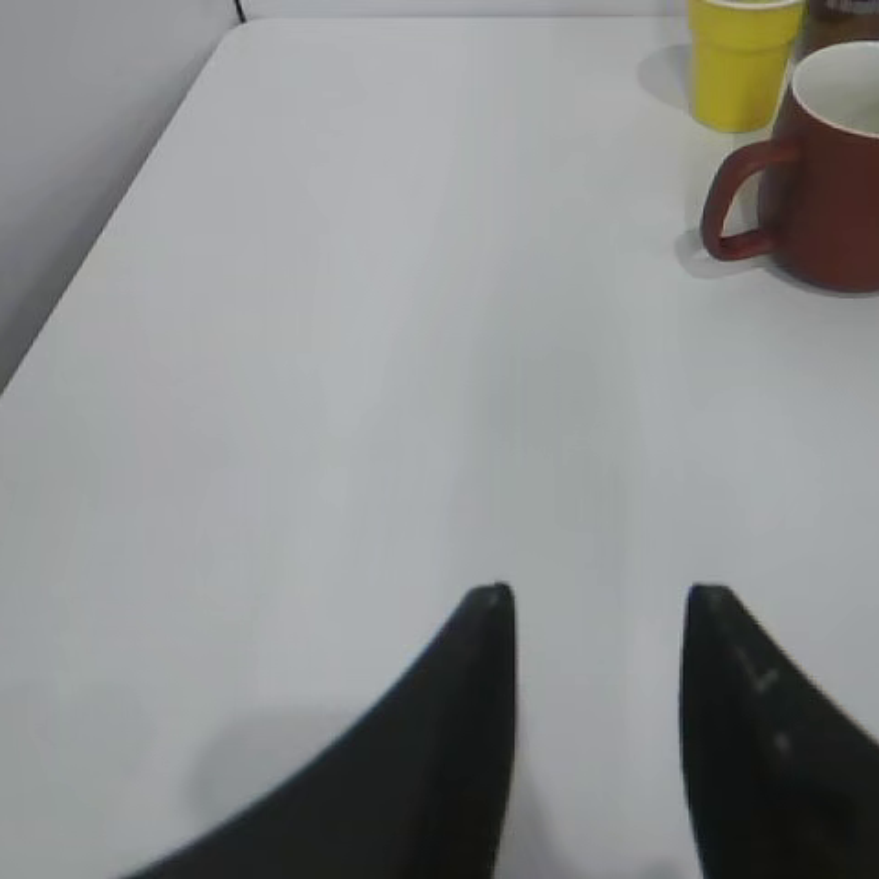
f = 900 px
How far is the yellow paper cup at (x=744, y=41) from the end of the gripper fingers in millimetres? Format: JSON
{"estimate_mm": 420}
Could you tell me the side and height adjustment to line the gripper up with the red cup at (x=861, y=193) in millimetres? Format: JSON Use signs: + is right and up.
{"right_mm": 114, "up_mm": 25}
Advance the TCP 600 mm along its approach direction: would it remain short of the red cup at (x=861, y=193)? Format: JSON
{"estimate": false}
